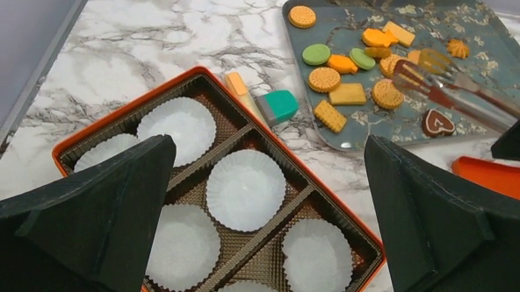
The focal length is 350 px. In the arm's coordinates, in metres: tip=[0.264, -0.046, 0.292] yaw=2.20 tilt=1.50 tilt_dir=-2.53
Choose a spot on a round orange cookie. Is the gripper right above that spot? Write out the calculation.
Round orange cookie: pixel (325, 79)
Going straight down, the gripper lands at: (238, 258)
Error right in the image ~ 0.111 m
Error up in the image ~ 0.257 m
Image right, in the arm's axes = (cos(yaw), sin(yaw)) = (cos(2.20), sin(2.20)) = (-0.589, 0.808)
Image up, in the arm's axes = (-sin(yaw), cos(yaw)) = (-0.808, -0.589)
Move = error right * image right + error up * image up = 0.111 * (-0.589, 0.808) + 0.257 * (-0.808, -0.589) = (-0.273, -0.062) m
Target = tip + move = (0.264, -0.046) + (-0.273, -0.062) = (-0.009, -0.108) m
Distance to move = sqrt((-0.273)**2 + (-0.062)**2) = 0.280 m
Lined up (within 0.02 m)? 0.280 >= 0.02, so no
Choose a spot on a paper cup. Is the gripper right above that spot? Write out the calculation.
Paper cup: pixel (247, 184)
Going straight down, the gripper lands at: (238, 258)
Error right in the image ~ 0.006 m
Error up in the image ~ 0.093 m
Image right, in the arm's axes = (cos(yaw), sin(yaw)) = (cos(2.20), sin(2.20)) = (-0.589, 0.808)
Image up, in the arm's axes = (-sin(yaw), cos(yaw)) = (-0.808, -0.589)
Move = error right * image right + error up * image up = 0.006 * (-0.589, 0.808) + 0.093 * (-0.808, -0.589) = (-0.079, -0.050) m
Target = tip + move = (0.264, -0.046) + (-0.079, -0.050) = (0.185, -0.096) m
Distance to move = sqrt((-0.079)**2 + (-0.050)**2) = 0.093 m
Lined up (within 0.02 m)? 0.093 >= 0.02, so no
